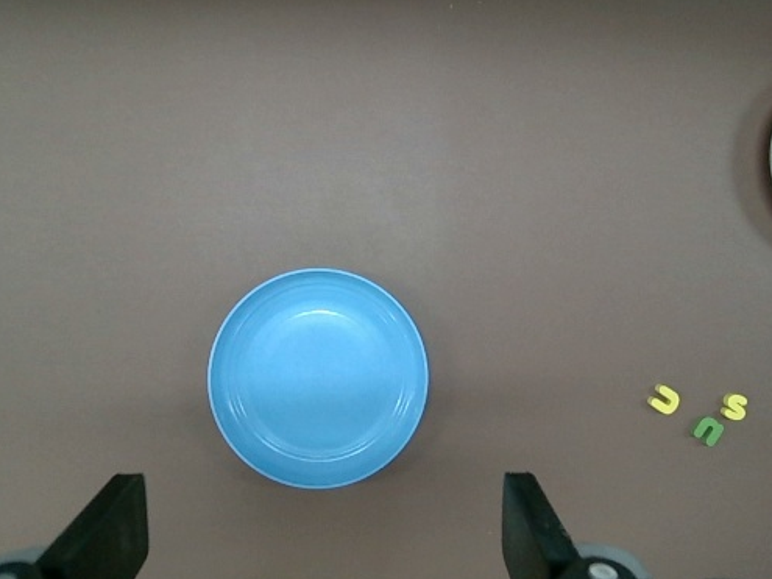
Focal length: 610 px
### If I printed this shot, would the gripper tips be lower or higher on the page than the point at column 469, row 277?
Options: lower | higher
lower

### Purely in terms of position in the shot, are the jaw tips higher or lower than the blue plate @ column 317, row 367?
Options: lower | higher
lower

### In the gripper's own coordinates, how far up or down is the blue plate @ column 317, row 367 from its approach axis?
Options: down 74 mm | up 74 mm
down 74 mm

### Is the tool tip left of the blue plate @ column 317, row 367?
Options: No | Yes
No

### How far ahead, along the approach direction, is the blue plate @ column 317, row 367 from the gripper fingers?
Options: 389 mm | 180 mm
389 mm

